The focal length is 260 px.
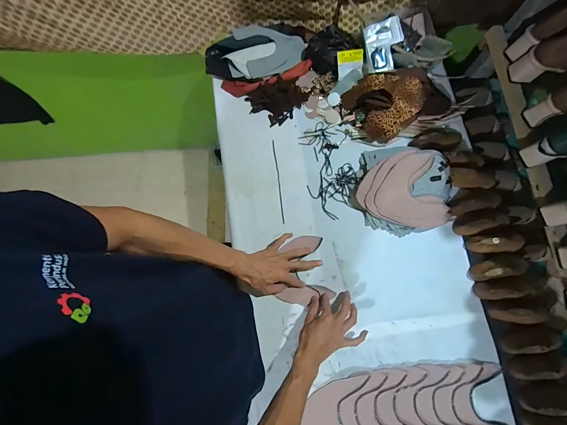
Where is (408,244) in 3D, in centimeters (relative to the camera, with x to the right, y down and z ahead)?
(31.7, 8.0, 66.0)

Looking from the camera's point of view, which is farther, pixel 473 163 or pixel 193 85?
pixel 193 85

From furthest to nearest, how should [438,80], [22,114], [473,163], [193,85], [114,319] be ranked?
[22,114], [193,85], [438,80], [473,163], [114,319]

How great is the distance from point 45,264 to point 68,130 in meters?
1.537

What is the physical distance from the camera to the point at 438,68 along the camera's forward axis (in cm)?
75.2

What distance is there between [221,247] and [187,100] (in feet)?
3.144

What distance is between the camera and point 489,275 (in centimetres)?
59.8

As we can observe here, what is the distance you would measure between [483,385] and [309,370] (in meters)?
0.422

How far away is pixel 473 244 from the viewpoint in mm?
632

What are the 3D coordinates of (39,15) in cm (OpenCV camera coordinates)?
(-69.4, -56.1, 74.1)

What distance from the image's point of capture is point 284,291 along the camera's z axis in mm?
634

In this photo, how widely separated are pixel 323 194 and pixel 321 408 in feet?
1.629

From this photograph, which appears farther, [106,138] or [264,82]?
[106,138]

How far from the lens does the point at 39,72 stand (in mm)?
1009

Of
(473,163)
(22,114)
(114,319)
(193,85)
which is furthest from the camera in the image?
(22,114)

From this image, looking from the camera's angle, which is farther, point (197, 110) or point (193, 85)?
point (197, 110)

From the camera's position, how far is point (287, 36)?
79.5 cm

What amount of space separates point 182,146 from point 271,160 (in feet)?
3.393

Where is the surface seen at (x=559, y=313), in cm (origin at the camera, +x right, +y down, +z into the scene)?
(78.0, 28.5, 73.6)

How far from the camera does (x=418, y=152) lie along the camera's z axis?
65.8 centimetres

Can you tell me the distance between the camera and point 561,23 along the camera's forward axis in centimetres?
54.7

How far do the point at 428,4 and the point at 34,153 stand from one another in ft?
6.553

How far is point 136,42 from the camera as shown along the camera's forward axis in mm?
838
